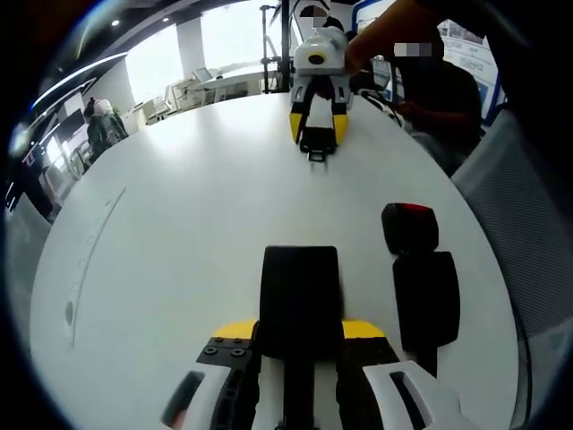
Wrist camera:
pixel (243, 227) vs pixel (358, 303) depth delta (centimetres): 4.8
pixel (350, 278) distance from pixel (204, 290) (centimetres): 12.4
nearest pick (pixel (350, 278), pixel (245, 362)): pixel (245, 362)
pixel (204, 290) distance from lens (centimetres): 14.4
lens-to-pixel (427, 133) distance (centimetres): 59.3
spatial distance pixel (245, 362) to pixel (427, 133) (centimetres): 91.7
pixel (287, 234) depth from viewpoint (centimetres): 17.6
